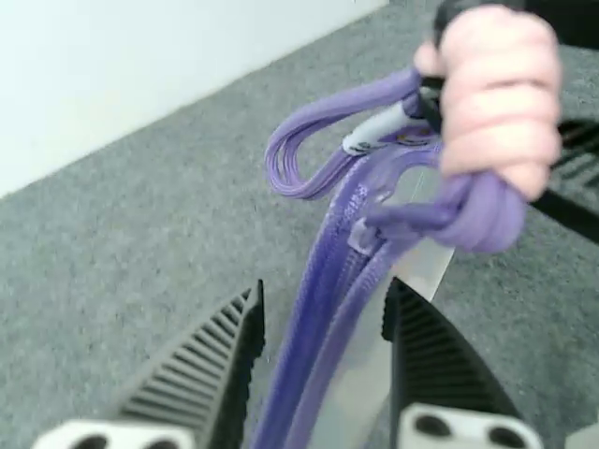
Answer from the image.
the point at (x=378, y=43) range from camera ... 23 in
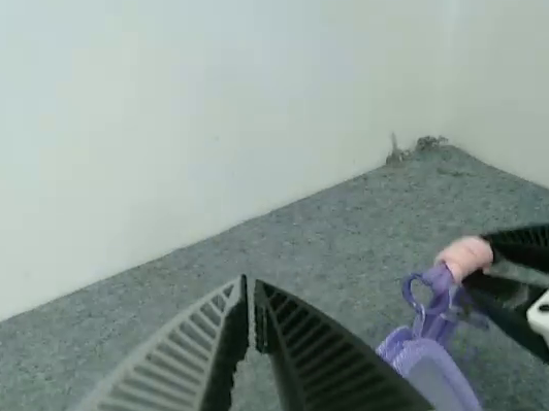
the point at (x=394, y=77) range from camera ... 27 in
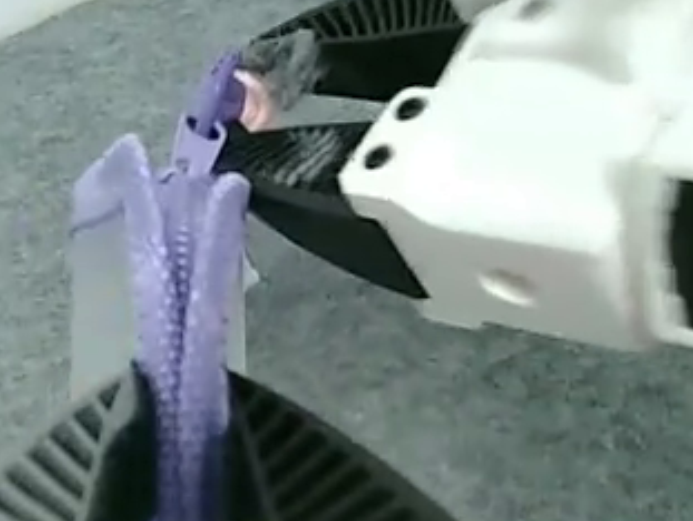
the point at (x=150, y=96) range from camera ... 21 in
